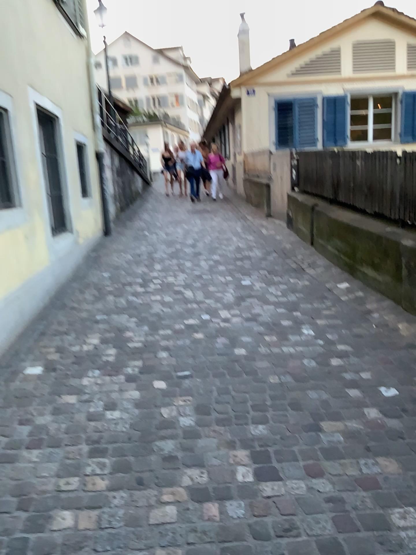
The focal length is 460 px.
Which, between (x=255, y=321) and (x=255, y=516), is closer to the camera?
(x=255, y=516)

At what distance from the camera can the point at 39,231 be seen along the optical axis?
407 centimetres

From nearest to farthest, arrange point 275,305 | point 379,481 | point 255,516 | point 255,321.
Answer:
point 255,516
point 379,481
point 255,321
point 275,305

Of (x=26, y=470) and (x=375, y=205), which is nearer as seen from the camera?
(x=26, y=470)

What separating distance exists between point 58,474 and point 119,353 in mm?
1274

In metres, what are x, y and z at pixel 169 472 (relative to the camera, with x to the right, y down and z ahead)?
(-0.17, 0.88, 2.01)

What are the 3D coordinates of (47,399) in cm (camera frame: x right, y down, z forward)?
(-92, 73, 265)

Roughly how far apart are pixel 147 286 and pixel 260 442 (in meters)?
2.91

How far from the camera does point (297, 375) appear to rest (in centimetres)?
288

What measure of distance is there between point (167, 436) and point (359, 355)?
153cm

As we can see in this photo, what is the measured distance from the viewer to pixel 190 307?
4176 mm

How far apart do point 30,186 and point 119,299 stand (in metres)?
1.31

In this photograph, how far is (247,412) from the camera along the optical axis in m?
2.47

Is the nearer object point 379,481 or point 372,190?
point 379,481

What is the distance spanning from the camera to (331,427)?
2332 mm

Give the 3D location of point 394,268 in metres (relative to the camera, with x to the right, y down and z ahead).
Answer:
(1.63, -0.02, 4.00)

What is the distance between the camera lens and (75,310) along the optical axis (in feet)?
13.8

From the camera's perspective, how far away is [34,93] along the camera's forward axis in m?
4.32

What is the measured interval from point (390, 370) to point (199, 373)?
1206 mm

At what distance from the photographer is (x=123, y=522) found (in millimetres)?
1733

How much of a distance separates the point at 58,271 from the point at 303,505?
11.3ft

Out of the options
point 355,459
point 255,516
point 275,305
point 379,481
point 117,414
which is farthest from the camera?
point 275,305

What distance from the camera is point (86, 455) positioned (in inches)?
84.1
